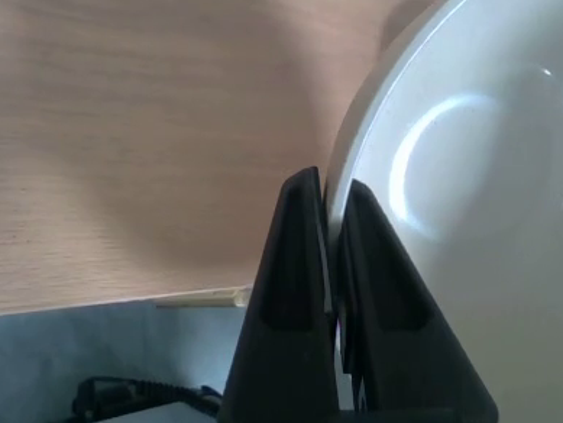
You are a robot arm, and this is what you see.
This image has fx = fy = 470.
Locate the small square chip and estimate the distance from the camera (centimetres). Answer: I don't see a small square chip.
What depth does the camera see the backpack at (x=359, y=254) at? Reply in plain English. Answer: I don't see a backpack.
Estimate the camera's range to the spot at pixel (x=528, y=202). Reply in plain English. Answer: From the viewpoint of this photo, the spot at pixel (x=528, y=202) is 17.7 centimetres away.
